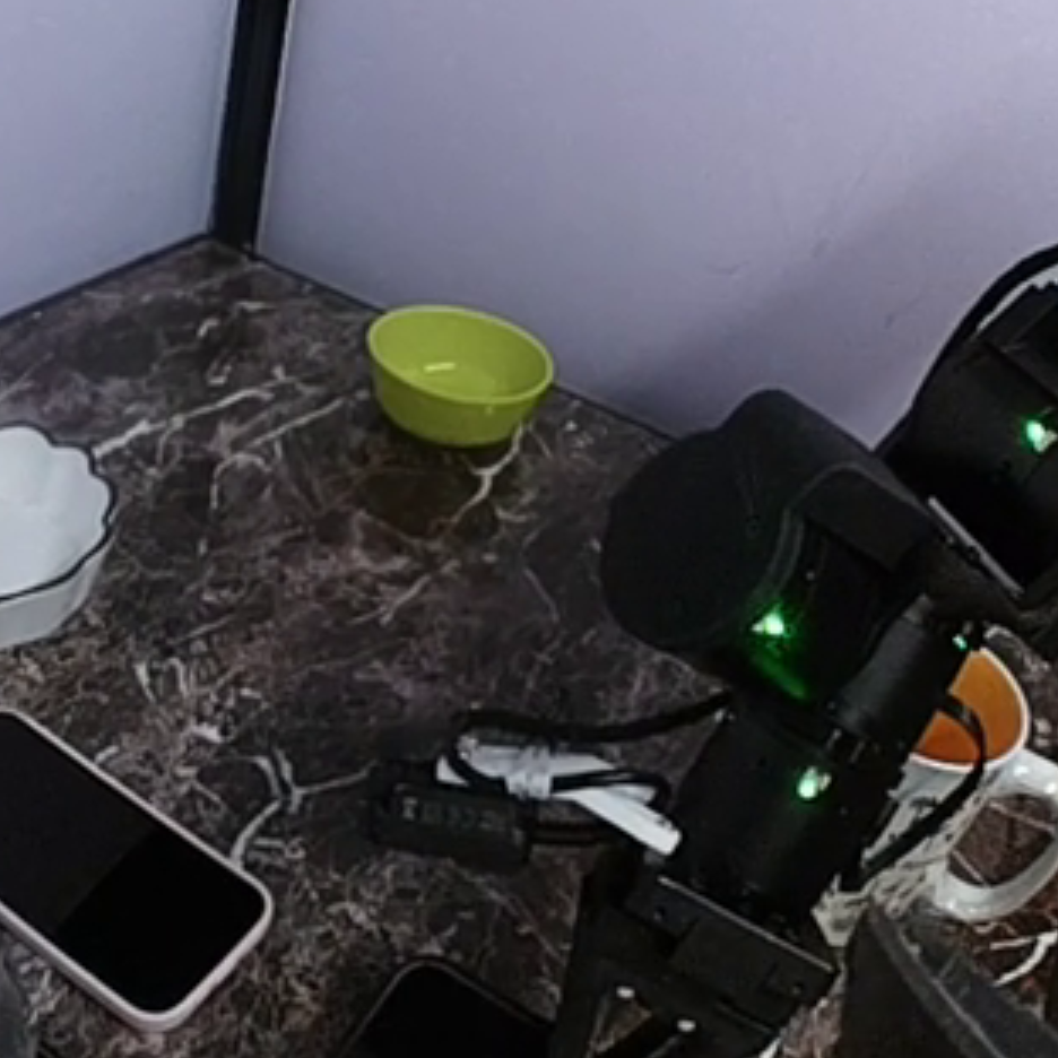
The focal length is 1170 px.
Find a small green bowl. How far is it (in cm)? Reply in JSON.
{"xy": [473, 405], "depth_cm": 66.3}
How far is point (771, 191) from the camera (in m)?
0.739
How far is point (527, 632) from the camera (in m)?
0.573
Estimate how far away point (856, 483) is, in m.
0.259
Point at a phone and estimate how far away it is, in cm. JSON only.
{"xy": [103, 886], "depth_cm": 39.1}
